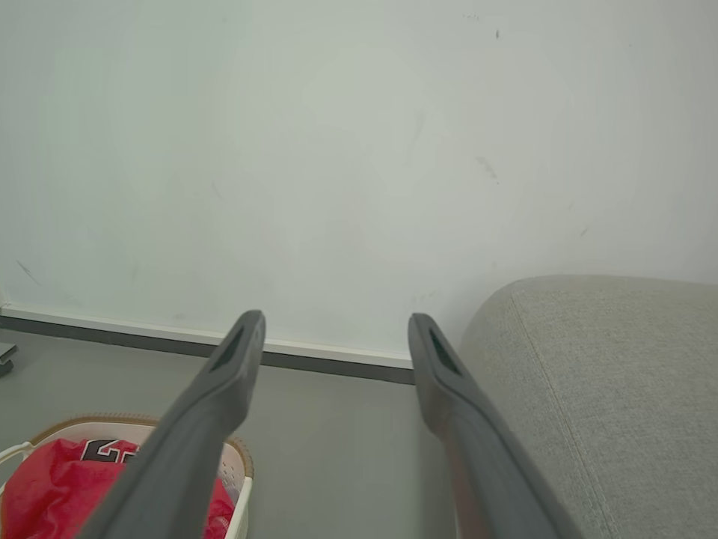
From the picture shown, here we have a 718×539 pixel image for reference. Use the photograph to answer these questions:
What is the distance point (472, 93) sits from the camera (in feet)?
1.63

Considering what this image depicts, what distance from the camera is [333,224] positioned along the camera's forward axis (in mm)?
602

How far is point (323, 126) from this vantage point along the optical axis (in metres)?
0.54

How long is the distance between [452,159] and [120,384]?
2.406ft

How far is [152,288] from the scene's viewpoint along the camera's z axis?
707 millimetres

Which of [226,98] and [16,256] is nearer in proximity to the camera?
[226,98]

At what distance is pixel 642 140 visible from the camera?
495 millimetres

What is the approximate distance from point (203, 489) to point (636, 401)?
0.31 metres

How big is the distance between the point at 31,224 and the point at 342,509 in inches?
30.58

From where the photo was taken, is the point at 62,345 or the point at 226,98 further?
the point at 62,345

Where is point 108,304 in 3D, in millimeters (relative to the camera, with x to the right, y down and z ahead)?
(-535, 73, 740)

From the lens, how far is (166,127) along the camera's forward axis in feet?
1.85

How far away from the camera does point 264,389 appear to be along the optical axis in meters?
0.70

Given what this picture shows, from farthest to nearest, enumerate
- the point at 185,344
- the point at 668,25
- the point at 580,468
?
the point at 185,344, the point at 668,25, the point at 580,468

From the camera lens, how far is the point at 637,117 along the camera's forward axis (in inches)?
19.07

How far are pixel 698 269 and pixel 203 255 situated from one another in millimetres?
810

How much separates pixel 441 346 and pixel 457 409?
2.1cm

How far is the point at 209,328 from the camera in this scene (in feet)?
2.42

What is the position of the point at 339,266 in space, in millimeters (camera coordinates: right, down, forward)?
(-34, -4, 635)

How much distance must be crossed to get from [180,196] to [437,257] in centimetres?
44.1

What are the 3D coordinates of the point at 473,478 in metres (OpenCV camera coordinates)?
(0.020, 0.036, 0.061)

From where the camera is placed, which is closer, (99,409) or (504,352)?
(504,352)

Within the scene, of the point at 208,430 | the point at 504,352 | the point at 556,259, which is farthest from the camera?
the point at 556,259
